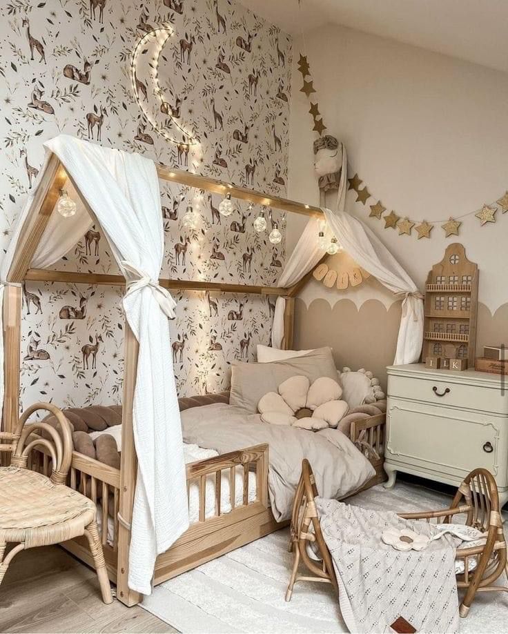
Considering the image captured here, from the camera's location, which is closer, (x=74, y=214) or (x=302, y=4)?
(x=74, y=214)

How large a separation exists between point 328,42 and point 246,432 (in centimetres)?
351

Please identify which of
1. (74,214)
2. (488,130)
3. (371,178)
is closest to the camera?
(74,214)

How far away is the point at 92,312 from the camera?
3.62 m

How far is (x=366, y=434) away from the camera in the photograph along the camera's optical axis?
3.72 m

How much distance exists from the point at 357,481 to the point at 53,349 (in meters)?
2.06

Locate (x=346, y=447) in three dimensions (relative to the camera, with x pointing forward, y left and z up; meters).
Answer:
(3.36, -0.58, -0.81)

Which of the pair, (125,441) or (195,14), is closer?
(125,441)

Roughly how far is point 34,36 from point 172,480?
2.76 m

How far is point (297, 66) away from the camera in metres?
5.00

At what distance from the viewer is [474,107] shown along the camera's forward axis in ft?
12.5

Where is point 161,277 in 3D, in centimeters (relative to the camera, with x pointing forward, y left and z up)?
(398, 68, 29)

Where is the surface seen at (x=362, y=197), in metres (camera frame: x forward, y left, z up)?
(4.48, -0.90, 0.99)

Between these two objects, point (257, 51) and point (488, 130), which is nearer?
point (488, 130)

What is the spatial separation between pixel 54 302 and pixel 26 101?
3.99ft

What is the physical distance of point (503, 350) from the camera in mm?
3598

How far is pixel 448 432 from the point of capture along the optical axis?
3.43 m

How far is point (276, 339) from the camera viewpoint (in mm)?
4758

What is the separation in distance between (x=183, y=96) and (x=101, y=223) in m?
2.26

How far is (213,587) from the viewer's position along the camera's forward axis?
8.02ft

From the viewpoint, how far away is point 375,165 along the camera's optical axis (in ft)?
14.4

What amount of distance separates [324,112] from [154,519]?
3821 mm

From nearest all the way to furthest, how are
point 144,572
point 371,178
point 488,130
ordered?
1. point 144,572
2. point 488,130
3. point 371,178
